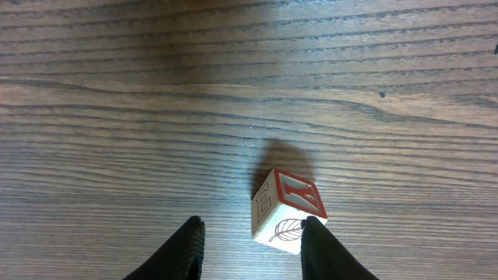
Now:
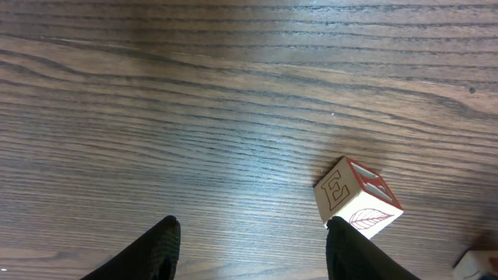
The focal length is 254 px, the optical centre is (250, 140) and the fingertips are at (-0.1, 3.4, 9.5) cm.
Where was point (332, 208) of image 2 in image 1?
[259, 221]
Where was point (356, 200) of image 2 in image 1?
[275, 211]
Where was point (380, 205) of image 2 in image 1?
[301, 215]
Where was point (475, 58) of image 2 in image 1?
[374, 64]
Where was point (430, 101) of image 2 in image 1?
[344, 108]
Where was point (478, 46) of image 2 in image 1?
[374, 52]
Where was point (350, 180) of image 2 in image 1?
[273, 191]
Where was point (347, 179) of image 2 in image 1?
[271, 190]
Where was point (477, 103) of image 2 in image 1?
[391, 107]
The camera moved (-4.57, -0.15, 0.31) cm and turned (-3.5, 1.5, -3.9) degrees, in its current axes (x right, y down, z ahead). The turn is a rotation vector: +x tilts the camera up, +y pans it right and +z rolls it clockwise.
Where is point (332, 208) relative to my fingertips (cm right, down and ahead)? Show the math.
Same point in image 1: (259, 221)
Lens distortion: small
Without the rotation = (259, 221) rotated by (3.5, -1.5, 3.9) degrees = (247, 204)
Disparity in x = 247 − 332 = -85 px
Pixels from centre = 247 − 250 = -3 px
Depth = (focal length × move right − pixels from centre × move ahead) ÷ disparity = (254 × (-4.57) − (-3) × 0.31) ÷ (-85) = (-1160.78 − (-0.93)) ÷ (-85) = -1159.85 ÷ (-85) = 13.6 cm
Right of the camera = (x − centre x) × depth ÷ focal length = (332 − 250) × 13.6 ÷ 254 = 4.4 cm
Down from the camera = (y − centre y) × depth ÷ focal length = (208 − 140) × 13.6 ÷ 254 = 3.6 cm
From the fingertips = (right, down, depth) − fingertips = (4.4, 3.6, 13.6) − (-0.1, 3.4, 9.5) = (4.5, 0.2, 4.1) cm
Would closing now pinch that exact spot? no
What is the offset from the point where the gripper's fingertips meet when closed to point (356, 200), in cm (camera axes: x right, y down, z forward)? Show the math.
Same point in image 1: (275, 211)
Lens distortion: small
Without the rotation = (275, 211) rotated by (3.5, -1.5, 3.9) degrees = (264, 196)
Disparity in x = 264 − 356 = -92 px
Pixels from centre = 264 − 250 = 14 px
Depth = (focal length × move right − pixels from centre × move ahead) ÷ disparity = (254 × (-4.57) − 14 × 0.31) ÷ (-92) = (-1160.78 − 4.34) ÷ (-92) = -1165.12 ÷ (-92) = 12.7 cm
Right of the camera = (x − centre x) × depth ÷ focal length = (356 − 250) × 12.7 ÷ 254 = 5.3 cm
Down from the camera = (y − centre y) × depth ÷ focal length = (200 − 140) × 12.7 ÷ 254 = 3.0 cm
From the fingertips = (right, down, depth) − fingertips = (5.3, 3.0, 12.7) − (-0.1, 3.4, 9.5) = (5.4, -0.4, 3.2) cm
Would closing now pinch that exact spot? no
